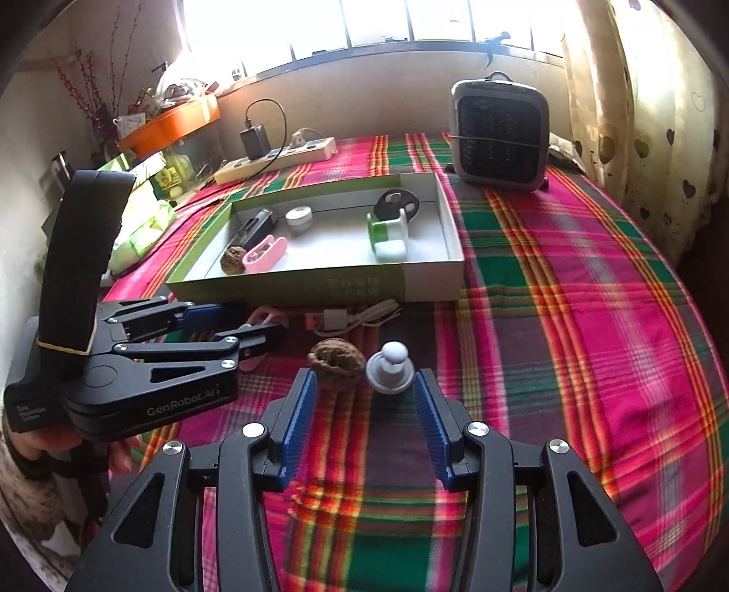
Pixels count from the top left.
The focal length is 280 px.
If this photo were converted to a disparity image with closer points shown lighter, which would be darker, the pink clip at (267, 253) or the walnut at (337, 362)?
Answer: the pink clip
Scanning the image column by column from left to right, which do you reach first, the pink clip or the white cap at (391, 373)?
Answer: the pink clip
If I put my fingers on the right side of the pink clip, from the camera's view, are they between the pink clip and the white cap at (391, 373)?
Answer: yes
